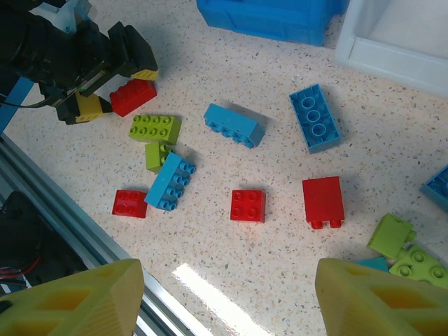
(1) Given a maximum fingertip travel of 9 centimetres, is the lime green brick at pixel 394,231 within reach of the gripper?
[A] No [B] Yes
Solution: A
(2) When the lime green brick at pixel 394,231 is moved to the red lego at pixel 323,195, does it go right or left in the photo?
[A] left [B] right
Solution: A
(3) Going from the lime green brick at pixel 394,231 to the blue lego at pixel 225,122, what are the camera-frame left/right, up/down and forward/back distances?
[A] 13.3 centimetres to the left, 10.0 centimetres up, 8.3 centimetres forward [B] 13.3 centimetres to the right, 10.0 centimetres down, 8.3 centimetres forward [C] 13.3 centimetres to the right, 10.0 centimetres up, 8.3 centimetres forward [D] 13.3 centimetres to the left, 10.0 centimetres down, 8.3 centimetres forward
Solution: A
